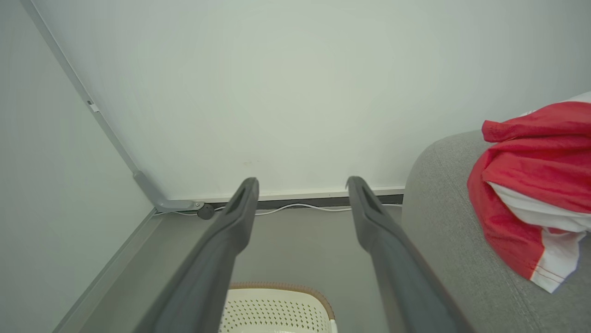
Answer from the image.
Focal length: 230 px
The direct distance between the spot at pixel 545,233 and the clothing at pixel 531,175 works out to 0.055 metres.
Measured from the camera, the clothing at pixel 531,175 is 0.198 metres away.
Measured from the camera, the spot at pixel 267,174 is 0.718 metres away.
